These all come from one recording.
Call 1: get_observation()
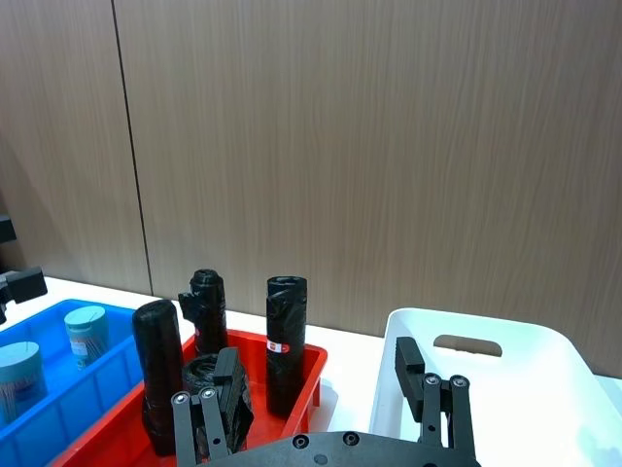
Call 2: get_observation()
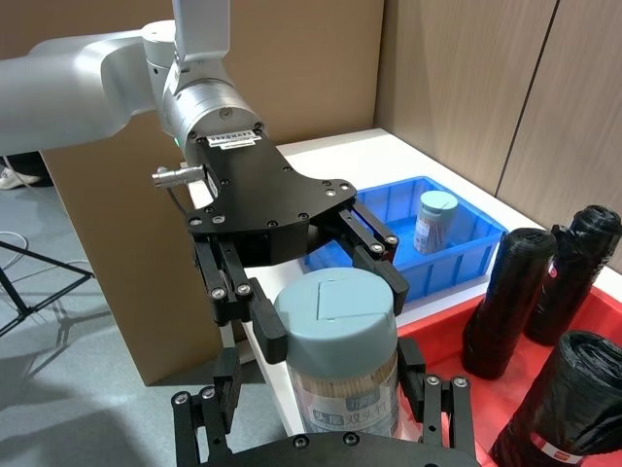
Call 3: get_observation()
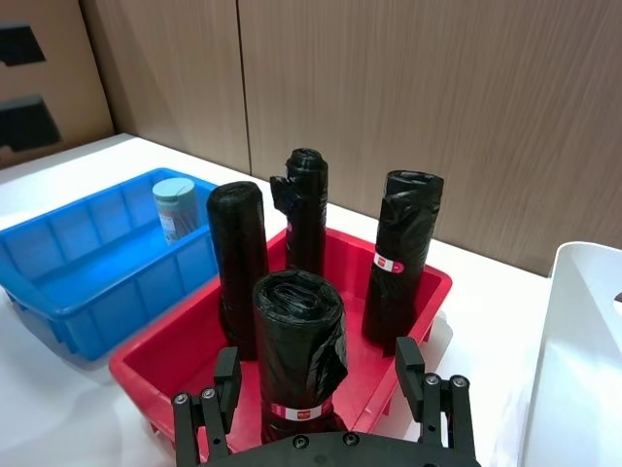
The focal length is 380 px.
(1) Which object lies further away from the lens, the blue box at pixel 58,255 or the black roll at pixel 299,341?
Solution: The blue box.
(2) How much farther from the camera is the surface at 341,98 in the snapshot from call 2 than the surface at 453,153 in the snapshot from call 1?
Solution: 38.9 cm.
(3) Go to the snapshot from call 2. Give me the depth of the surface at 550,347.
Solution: Approximately 42.0 cm.
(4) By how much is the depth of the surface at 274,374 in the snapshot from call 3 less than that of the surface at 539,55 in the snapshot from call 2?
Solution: 35.1 cm.
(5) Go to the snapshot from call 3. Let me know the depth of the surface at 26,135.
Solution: Approximately 14.8 cm.
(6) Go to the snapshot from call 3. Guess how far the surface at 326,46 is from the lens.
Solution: Approximately 48.7 cm.
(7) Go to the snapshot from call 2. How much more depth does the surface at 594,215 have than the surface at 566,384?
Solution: Approximately 12.7 cm.
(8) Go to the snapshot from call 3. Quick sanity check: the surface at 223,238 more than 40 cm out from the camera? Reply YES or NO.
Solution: NO.
